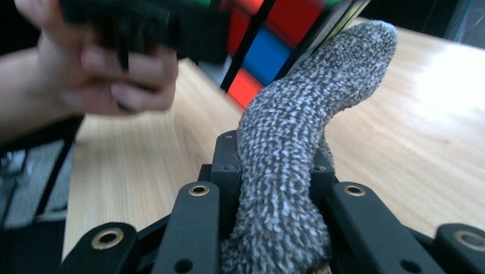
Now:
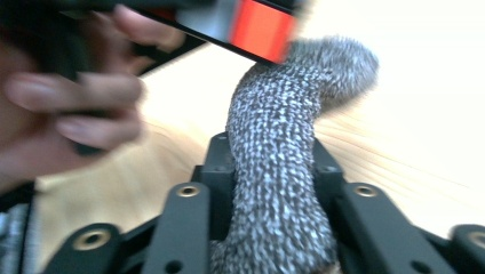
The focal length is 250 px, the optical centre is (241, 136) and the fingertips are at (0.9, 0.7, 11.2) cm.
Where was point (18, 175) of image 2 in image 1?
[77, 107]
